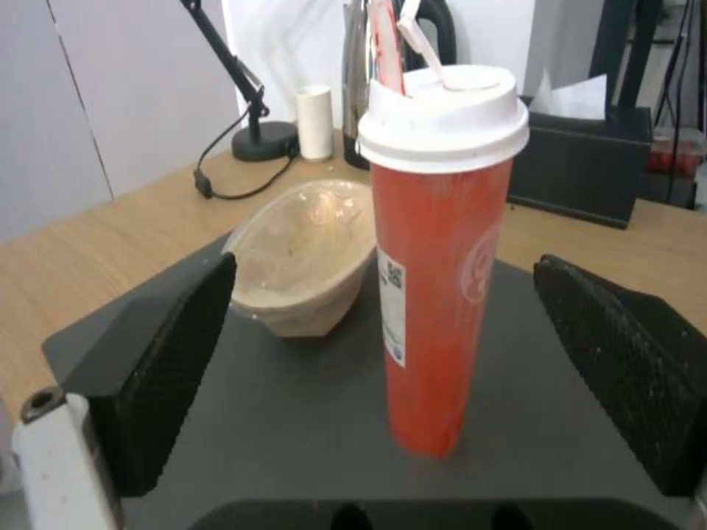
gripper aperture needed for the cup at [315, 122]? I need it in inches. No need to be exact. 3in
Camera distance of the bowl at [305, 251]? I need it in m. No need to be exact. 0.43m
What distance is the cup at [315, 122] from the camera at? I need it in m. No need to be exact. 0.67m
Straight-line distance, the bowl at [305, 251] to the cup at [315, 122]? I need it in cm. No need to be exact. 31cm
